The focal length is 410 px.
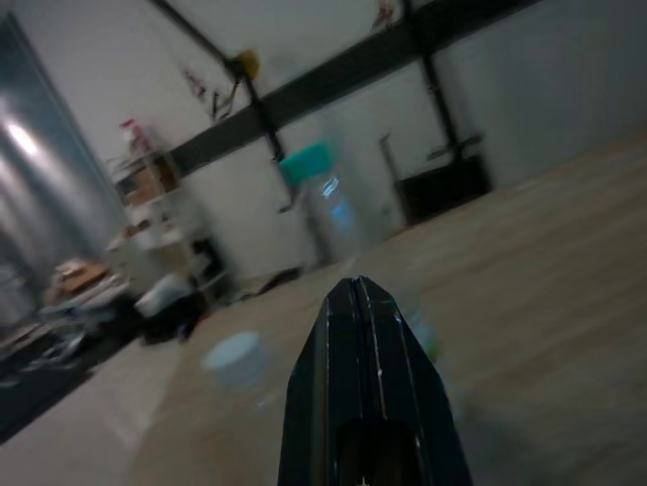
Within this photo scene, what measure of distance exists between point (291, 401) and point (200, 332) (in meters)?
0.66

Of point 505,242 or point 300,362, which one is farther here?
point 505,242

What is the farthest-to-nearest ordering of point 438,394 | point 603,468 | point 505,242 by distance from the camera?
1. point 505,242
2. point 603,468
3. point 438,394

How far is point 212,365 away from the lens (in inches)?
9.13

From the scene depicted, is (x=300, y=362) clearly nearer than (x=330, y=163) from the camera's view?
Yes

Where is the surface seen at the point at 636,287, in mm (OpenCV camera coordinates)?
(268, 37, 337)

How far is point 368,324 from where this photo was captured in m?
0.08

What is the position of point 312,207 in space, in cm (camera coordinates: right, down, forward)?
(-0.7, -2.2, 23.9)

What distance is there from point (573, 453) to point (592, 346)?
0.324 ft

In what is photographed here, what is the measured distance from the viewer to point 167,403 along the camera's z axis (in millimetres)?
494

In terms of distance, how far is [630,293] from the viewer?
1.091ft

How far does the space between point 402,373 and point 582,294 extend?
364mm

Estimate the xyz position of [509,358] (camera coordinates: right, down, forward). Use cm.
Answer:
(14.9, 9.3, 32.1)

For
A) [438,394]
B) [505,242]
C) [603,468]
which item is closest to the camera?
[438,394]

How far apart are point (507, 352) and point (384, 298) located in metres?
0.28

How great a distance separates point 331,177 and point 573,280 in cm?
28.6

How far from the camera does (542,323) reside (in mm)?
344

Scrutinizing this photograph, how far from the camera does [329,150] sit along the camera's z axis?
24.6 cm

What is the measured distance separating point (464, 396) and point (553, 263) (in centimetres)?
20.9

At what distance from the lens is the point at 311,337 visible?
84 millimetres

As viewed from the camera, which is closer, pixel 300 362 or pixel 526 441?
pixel 300 362

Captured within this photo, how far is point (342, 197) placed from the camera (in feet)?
0.80

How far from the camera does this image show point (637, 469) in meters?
0.21
